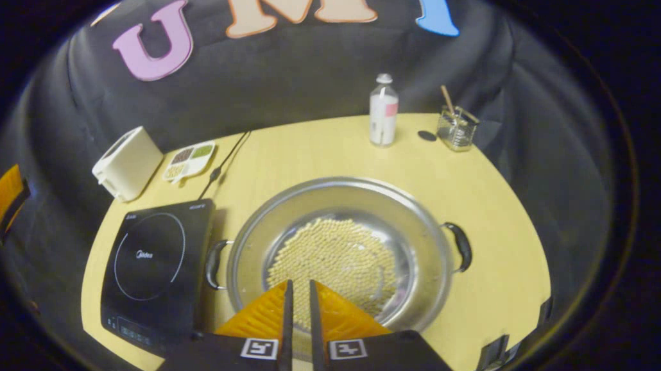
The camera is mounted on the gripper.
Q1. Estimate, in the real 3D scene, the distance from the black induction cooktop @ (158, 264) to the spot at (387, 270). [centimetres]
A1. 36

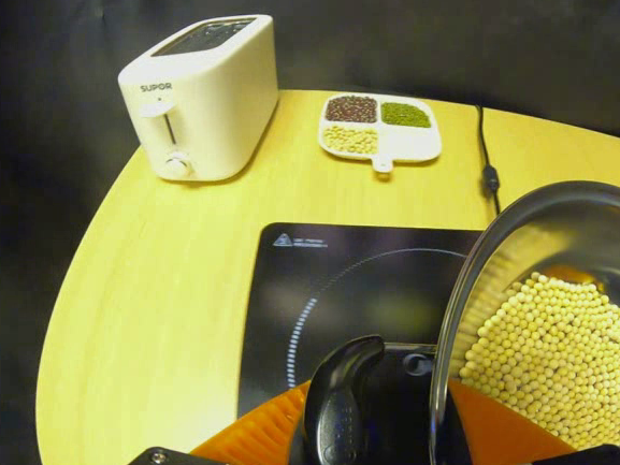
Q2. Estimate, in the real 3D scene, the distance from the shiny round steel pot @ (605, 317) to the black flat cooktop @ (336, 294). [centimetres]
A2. 20

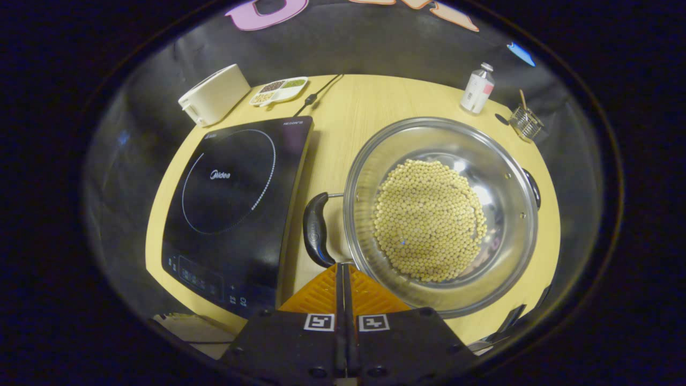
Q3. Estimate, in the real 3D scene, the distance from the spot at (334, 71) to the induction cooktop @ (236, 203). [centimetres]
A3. 53

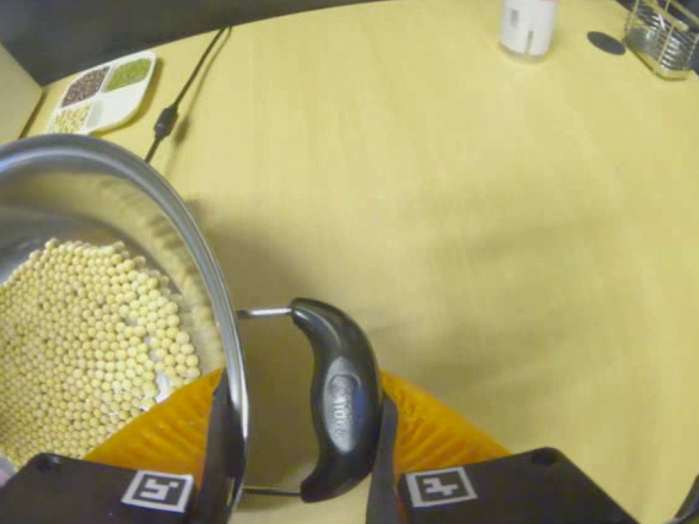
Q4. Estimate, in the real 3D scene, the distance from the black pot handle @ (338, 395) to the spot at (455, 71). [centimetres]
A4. 39

